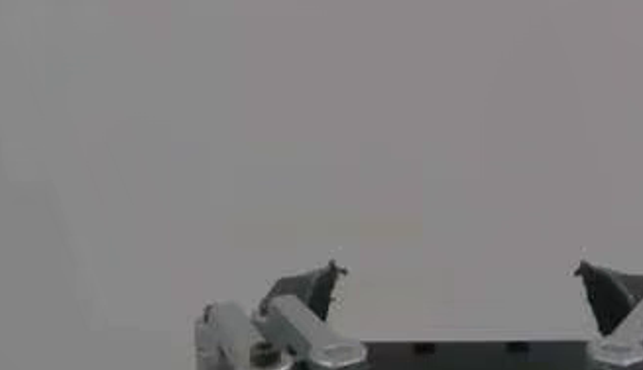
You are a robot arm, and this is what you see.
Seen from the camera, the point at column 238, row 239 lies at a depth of 54.4 cm.
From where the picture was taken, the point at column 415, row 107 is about 52.7 cm away.
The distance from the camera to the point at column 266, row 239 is 54.3 cm.
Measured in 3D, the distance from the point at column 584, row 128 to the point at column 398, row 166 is 16.2 cm.
